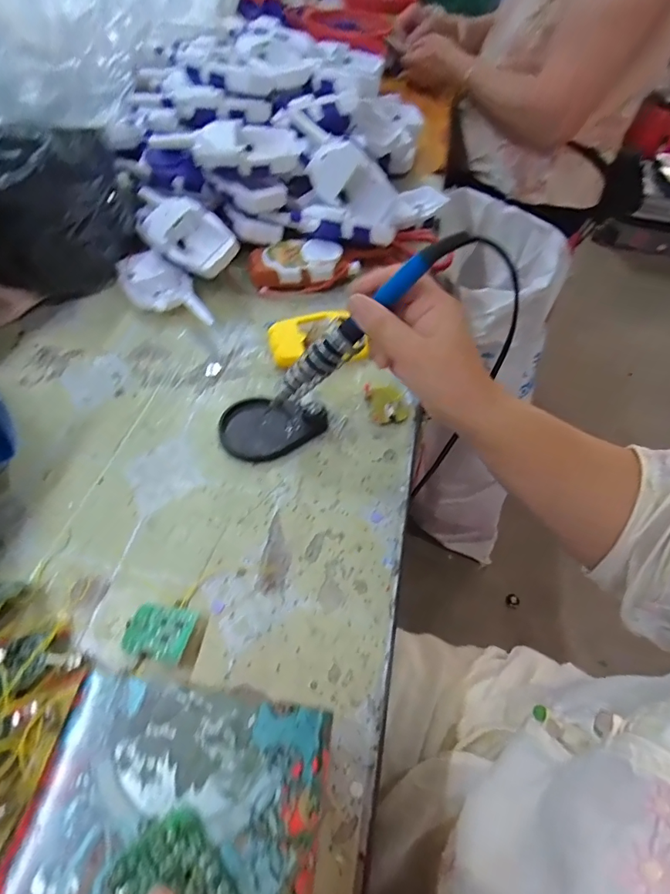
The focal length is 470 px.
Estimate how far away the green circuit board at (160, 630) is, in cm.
31.2
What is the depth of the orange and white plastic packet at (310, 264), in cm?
53.4
